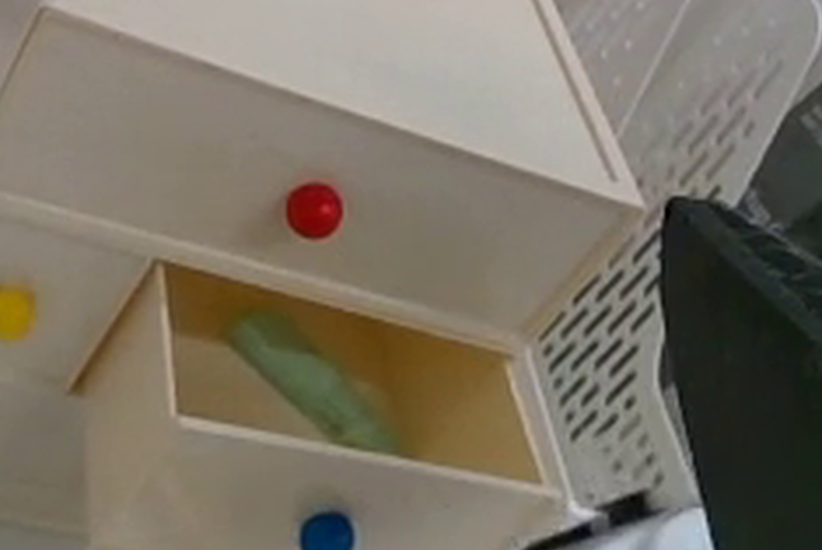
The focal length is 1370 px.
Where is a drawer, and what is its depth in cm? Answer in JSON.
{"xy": [208, 471], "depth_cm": 43.4}
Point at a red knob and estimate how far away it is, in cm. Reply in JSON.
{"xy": [316, 208], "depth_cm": 45.2}
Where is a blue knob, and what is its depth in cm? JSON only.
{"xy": [330, 541], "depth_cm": 45.7}
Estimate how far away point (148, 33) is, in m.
0.413
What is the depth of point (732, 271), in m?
0.121
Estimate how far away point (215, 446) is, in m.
0.427
